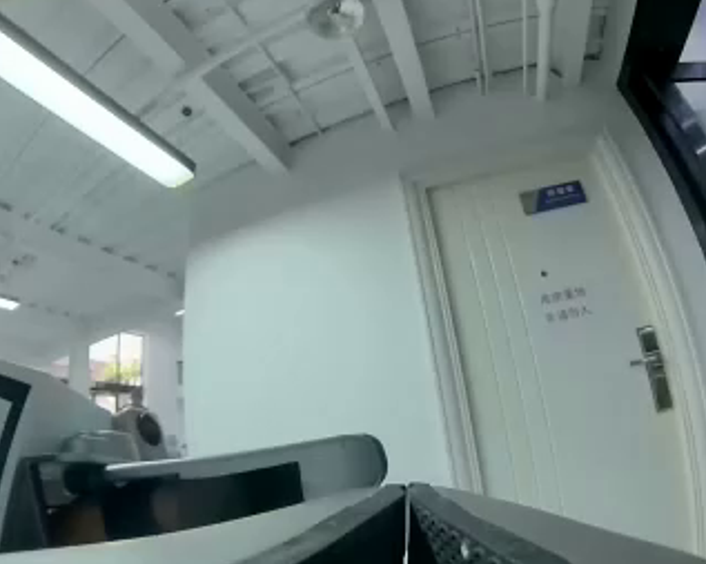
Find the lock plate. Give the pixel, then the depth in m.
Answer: (651, 366), 0.9m
